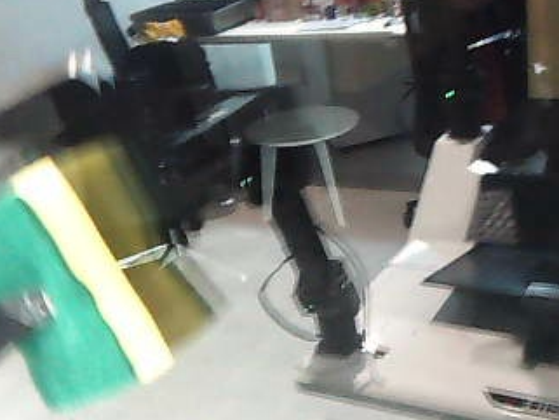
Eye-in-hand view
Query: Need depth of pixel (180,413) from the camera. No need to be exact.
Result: 237 cm
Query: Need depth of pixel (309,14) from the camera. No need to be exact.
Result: 400 cm
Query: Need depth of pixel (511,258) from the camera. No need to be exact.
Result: 125 cm
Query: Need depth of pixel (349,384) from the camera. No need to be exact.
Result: 108 cm
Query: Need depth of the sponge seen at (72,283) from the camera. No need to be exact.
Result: 38 cm
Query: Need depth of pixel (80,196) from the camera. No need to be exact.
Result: 38 cm
